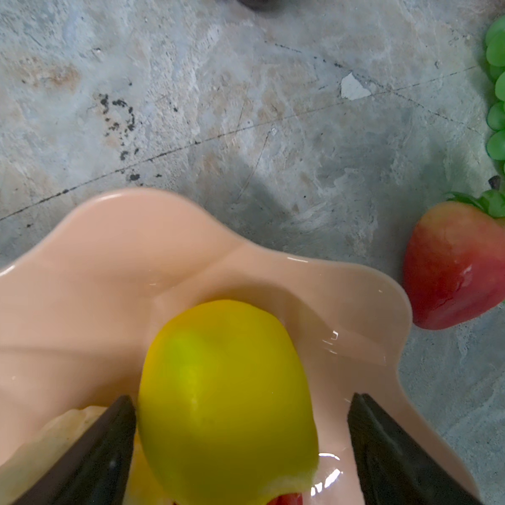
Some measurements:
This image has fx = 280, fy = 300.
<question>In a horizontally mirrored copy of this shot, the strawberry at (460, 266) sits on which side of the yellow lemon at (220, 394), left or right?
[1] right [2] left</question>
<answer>[2] left</answer>
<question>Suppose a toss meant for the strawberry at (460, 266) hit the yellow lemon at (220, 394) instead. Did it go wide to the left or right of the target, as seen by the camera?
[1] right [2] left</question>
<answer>[2] left</answer>
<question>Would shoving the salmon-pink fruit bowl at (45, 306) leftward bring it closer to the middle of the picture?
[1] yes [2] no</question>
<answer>[2] no</answer>
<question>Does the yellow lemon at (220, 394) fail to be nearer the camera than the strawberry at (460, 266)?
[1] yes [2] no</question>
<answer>[2] no</answer>
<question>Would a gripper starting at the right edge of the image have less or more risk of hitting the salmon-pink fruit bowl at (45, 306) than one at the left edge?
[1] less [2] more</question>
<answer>[1] less</answer>
